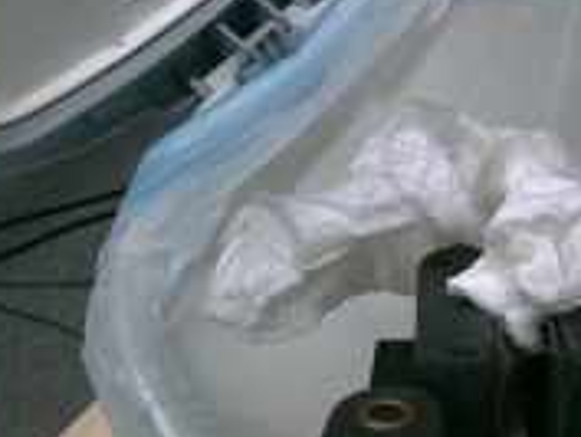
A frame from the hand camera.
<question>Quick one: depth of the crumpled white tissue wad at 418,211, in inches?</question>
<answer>around 4 inches</answer>
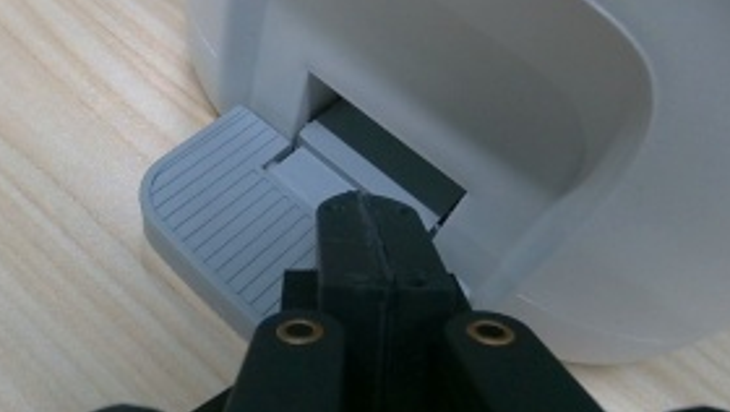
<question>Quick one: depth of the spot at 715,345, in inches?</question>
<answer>around 6 inches</answer>
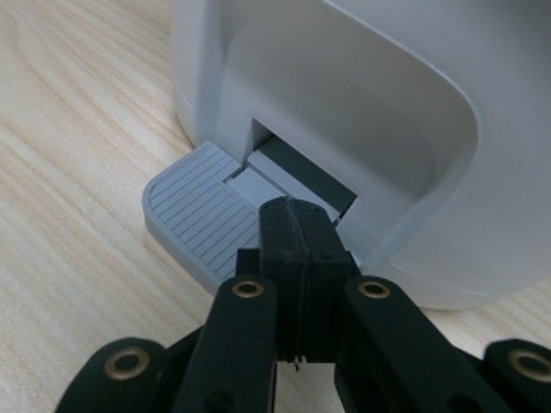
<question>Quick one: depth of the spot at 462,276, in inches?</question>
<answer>around 4 inches</answer>
